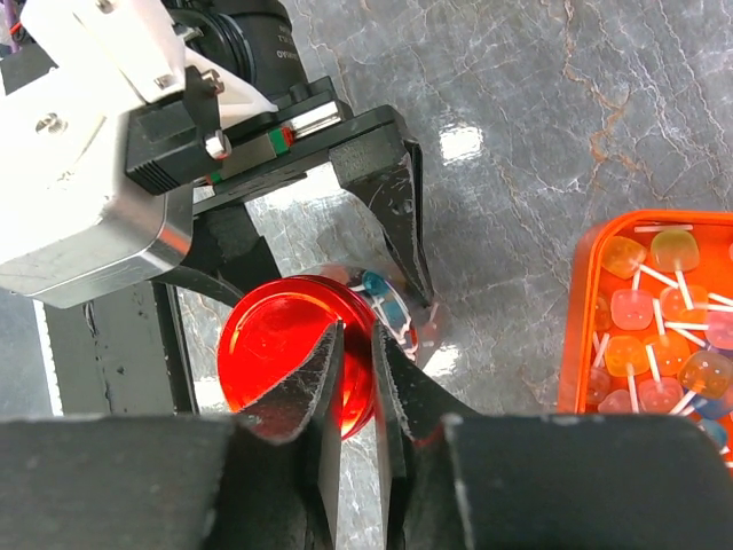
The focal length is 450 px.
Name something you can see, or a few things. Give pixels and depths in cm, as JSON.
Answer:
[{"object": "grey marbled table", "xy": [549, 115], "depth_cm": 25.5}]

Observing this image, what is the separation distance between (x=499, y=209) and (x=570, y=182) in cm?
4.1

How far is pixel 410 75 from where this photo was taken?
278 mm

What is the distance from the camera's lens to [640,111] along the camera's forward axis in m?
0.241

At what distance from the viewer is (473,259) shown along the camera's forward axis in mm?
271

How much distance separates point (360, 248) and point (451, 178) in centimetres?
7.2

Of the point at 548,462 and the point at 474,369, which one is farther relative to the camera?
the point at 474,369

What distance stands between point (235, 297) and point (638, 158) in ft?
0.735

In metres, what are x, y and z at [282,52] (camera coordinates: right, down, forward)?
(-0.030, -0.081, 0.162)

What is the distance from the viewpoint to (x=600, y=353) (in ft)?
0.805

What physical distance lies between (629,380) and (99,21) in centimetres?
26.7

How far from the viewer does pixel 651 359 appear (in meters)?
0.234

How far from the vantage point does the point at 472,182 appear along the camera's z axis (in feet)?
0.883

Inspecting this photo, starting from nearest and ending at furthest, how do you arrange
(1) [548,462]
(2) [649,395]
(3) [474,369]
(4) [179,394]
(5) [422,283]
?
(1) [548,462] < (5) [422,283] < (2) [649,395] < (3) [474,369] < (4) [179,394]

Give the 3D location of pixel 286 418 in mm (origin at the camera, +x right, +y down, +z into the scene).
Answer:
(-13, 25, 78)

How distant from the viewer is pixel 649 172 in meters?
0.241

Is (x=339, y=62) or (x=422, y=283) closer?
(x=422, y=283)

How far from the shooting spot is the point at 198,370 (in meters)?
0.335
